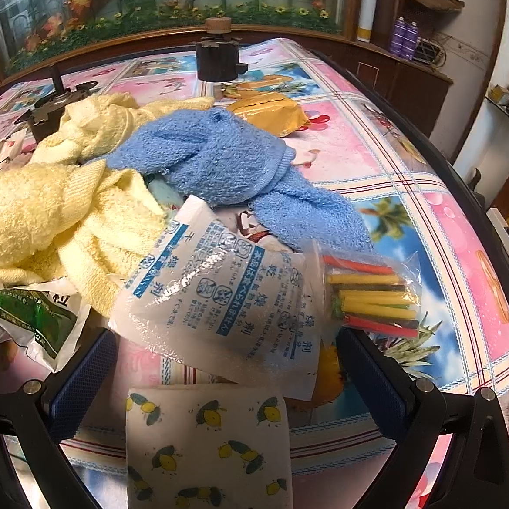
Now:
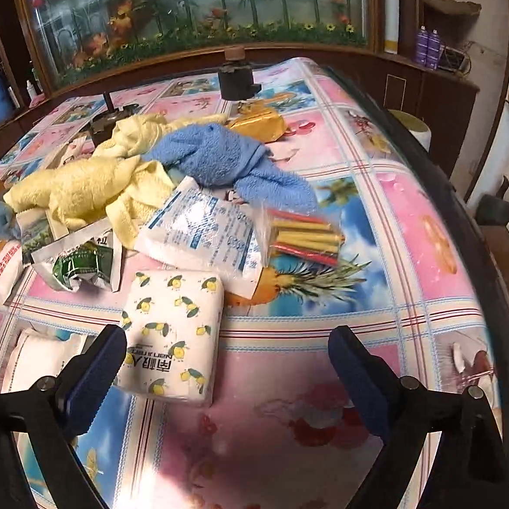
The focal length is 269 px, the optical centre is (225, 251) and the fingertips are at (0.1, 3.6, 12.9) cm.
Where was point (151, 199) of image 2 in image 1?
[130, 238]
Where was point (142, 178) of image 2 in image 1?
[110, 201]
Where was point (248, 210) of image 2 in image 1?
[297, 260]
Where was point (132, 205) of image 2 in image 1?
[101, 251]
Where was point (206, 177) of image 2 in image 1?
[211, 195]
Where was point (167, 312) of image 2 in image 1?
[211, 469]
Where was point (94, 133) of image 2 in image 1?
[35, 124]
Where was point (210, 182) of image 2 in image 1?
[216, 202]
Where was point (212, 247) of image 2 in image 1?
[255, 332]
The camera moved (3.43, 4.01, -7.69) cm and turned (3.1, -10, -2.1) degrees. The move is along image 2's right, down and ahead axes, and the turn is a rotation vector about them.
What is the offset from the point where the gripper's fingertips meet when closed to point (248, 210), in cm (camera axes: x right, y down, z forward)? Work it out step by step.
In image 1: (297, 260)
Lens distortion: small
With the camera's turn undone = (297, 260) rotated by (-3.1, 10, 2.1) degrees = (350, 279)
Shift in x = 350 − 248 = 102 px
Pixels from centre = 350 − 225 = 125 px
Depth = (focal length × move right − pixels from centre × move ahead) ÷ shift = (269 × 3.43 − 125 × (-7.69)) ÷ 102 = (922.67 − (-961.25)) ÷ 102 = 1883.92 ÷ 102 = 18.5 cm
Right of the camera = (x − centre x) × depth ÷ focal length = (248 − 225) × 18.5 ÷ 269 = 1.6 cm
Down from the camera = (y − centre y) × depth ÷ focal length = (210 − 251) × 18.5 ÷ 269 = -2.8 cm
From the fingertips = (right, down, depth) − fingertips = (1.6, -2.8, 18.5) − (0.1, 3.6, 12.9) = (1.5, -6.4, 5.6) cm
Would closing now pinch that exact spot? no
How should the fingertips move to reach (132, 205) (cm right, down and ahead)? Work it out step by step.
In image 1: (101, 251)
Lens distortion: small
With the camera's turn undone = (101, 251) rotated by (-3.1, 10, 2.1) degrees = (154, 262)
Shift in y = 262 − 205 = 57 px
Pixels from centre = 262 − 251 = 11 px
Depth = (focal length × move down − pixels from centre × move ahead) ÷ shift = (269 × 4.01 − 11 × (-7.69)) ÷ 57 = (1078.69 − (-84.59)) ÷ 57 = 1163.28 ÷ 57 = 20.4 cm
Right of the camera ≈ -7.5 cm
Down from the camera ≈ -3.7 cm
From the fingertips = (right, down, depth) − fingertips = (-7.5, -3.7, 20.4) − (0.1, 3.6, 12.9) = (-7.6, -7.3, 7.5) cm
Would closing now pinch that exact spot? no
